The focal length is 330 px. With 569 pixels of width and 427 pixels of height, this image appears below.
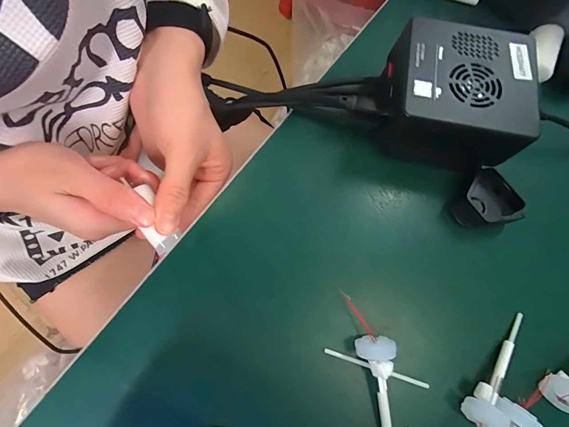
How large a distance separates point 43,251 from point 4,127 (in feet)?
0.652

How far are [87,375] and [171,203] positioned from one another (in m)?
0.109

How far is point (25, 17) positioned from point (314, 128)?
0.175 meters

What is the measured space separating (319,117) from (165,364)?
18.7cm

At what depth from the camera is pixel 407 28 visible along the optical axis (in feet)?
0.696

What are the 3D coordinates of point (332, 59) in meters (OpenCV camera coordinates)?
(0.126, -0.421, 0.908)

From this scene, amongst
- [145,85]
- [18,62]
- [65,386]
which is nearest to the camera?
[18,62]

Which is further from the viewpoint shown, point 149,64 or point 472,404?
point 149,64

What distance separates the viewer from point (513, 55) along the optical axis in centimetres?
20.7

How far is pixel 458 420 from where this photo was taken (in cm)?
19.1

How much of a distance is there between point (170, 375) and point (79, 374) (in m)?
0.051

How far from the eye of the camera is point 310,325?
19.9cm

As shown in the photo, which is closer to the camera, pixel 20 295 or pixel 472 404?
pixel 472 404

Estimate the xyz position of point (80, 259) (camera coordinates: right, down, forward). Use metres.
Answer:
(-0.245, 0.055, 0.373)

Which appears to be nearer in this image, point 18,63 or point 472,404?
point 18,63

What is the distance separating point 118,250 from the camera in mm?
404

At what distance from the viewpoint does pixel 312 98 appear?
0.742 feet

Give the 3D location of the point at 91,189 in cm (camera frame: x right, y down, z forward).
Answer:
(-11.9, -1.5, 19.2)

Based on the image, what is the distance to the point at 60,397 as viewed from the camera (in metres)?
0.174

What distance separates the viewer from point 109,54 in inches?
7.84

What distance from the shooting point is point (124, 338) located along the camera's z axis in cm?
18.3

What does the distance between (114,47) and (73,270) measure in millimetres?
287

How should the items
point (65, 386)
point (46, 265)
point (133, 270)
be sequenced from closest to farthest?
point (65, 386) → point (46, 265) → point (133, 270)
